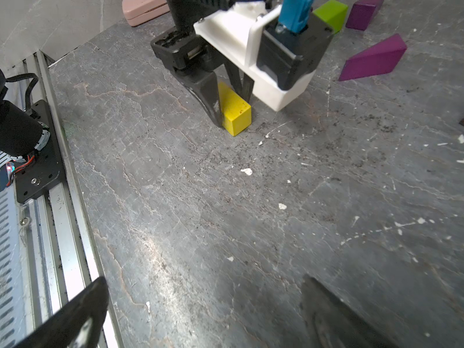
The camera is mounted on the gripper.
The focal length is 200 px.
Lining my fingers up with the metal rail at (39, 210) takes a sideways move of 23 centimetres to the left.
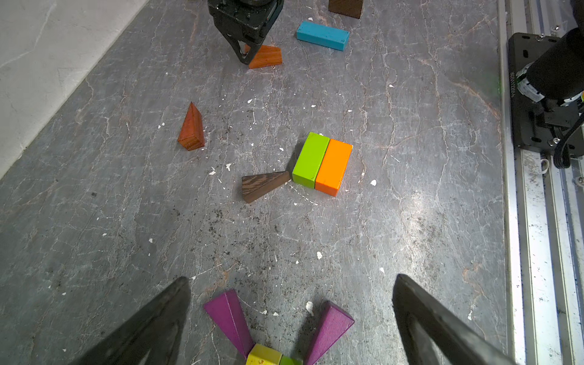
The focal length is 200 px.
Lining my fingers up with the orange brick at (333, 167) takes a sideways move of 5 centimetres to the right.
